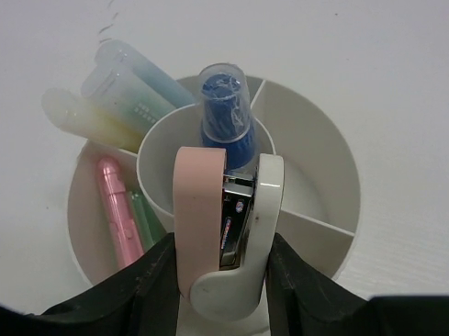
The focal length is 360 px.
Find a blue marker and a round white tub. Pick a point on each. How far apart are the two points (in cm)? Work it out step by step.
Blue marker: pixel (228, 111), depth ~ 12.6 cm
Round white tub: pixel (328, 174), depth ~ 21.6 cm
Offset in the image plane ~ 6.0 cm
Depth offset = 21.6 - 12.6 = 9.0 cm
Straight-line distance = sqrt(offset in the image plane**2 + depth offset**2) = sqrt(6.0**2 + 9.0**2) = 10.8 cm
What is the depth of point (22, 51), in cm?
36.1
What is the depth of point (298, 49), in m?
0.347
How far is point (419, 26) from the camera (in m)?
0.355
